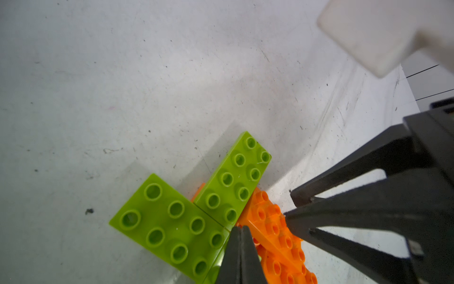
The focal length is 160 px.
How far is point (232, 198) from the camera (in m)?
0.108
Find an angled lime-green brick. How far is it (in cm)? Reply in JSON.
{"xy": [158, 218], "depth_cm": 8.8}
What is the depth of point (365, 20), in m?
0.047
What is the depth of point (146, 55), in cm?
11.9
